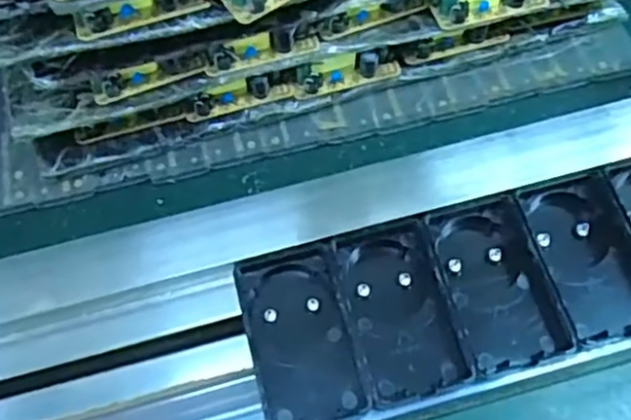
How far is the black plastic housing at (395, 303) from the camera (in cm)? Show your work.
Endpoints: (367, 233), (424, 396)
True size ≈ 7.4 cm
Size in pixels = √((424 − 367)² + (396 − 233)²) = 173 px
Focal length ≈ 700 px
Distance = focal length × true size ÷ size in pixels = 700 × 7.4 ÷ 173 = 29.9 cm
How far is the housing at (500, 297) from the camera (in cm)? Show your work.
Endpoints: (461, 209), (527, 366)
True size ≈ 7.4 cm
Size in pixels = √((527 − 461)² + (366 − 209)²) = 170 px
Distance = focal length × true size ÷ size in pixels = 700 × 7.4 ÷ 170 = 30.5 cm
